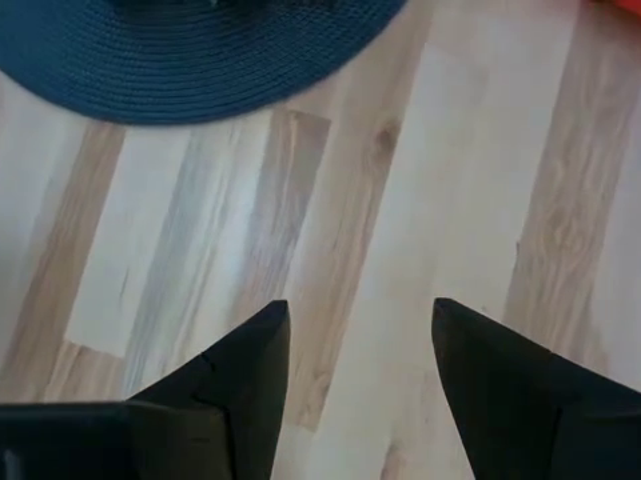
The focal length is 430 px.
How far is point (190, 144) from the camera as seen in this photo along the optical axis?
0.28m

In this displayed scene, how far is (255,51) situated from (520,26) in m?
0.17

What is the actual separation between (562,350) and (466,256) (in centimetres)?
7.8

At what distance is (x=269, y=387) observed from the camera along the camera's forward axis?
0.08 metres

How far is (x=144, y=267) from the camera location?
0.28 m

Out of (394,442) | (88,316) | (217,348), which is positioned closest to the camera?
(217,348)

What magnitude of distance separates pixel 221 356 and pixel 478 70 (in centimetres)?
26.4

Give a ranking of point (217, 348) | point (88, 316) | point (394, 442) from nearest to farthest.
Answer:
point (217, 348) → point (394, 442) → point (88, 316)

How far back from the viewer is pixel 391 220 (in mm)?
270

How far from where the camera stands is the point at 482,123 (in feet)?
0.89

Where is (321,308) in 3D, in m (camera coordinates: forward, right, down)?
(0.268, 0.000, 0.043)

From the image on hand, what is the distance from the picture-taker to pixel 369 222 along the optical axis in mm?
271

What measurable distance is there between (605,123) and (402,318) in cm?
17.3

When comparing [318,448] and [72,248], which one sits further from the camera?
[72,248]

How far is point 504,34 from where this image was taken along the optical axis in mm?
274

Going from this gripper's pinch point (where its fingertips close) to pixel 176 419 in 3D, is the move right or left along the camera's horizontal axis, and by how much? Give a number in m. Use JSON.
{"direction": "left", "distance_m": 0.025}

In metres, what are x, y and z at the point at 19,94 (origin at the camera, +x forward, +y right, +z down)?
(0.299, -0.209, -0.102)

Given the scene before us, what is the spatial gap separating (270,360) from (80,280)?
0.25 meters

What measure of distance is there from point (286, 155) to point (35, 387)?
22.4cm

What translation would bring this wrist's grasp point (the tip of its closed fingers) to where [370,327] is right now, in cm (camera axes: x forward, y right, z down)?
(15.5, 2.1, 3.3)

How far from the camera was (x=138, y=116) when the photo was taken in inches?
11.31

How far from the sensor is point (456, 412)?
0.304 feet

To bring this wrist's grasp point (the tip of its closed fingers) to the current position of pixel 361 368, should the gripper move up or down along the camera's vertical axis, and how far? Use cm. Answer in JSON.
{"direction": "down", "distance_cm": 5.8}

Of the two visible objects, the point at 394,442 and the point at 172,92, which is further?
the point at 172,92

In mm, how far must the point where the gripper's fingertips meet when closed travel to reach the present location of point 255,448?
44

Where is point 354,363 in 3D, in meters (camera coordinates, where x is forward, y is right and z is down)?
(0.264, 0.021, 0.076)
